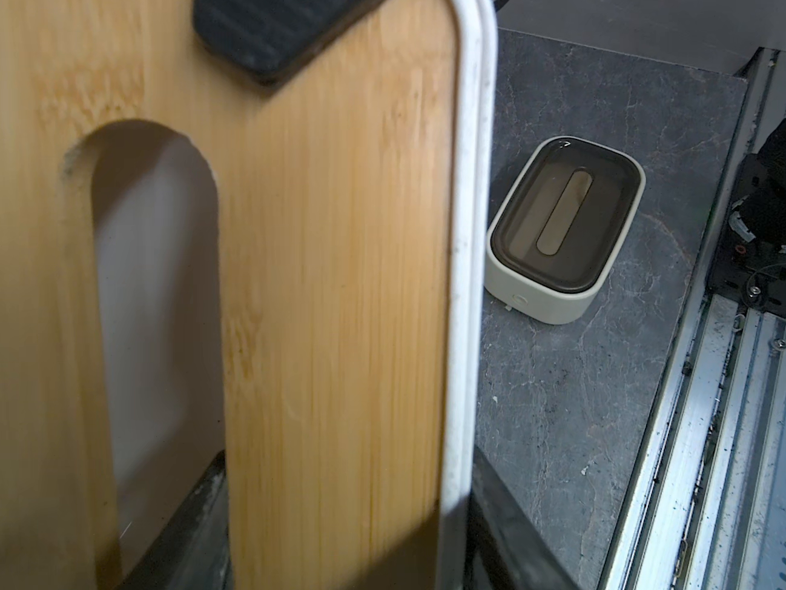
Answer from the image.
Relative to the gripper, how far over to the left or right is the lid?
24.0 cm right.

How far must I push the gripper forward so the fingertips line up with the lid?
34.7 cm.

